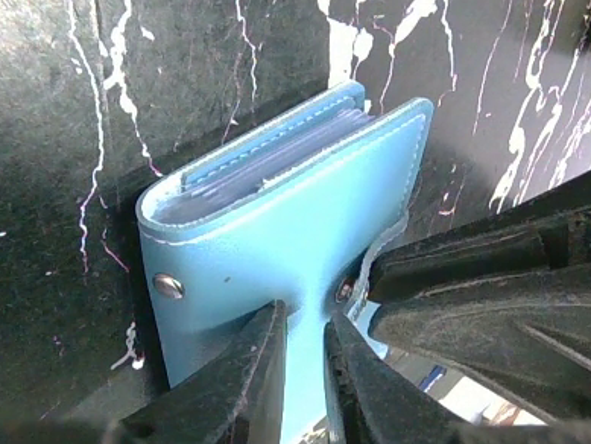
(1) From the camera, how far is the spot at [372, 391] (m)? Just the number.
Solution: 0.089
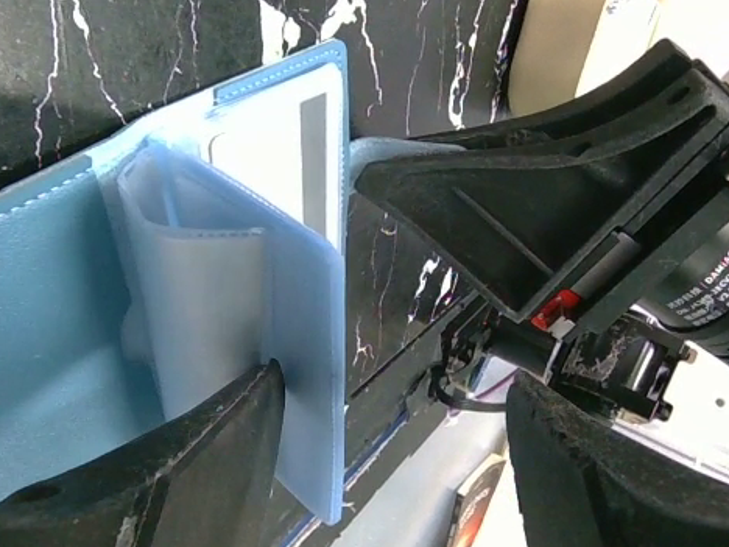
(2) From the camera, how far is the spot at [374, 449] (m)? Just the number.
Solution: 0.395
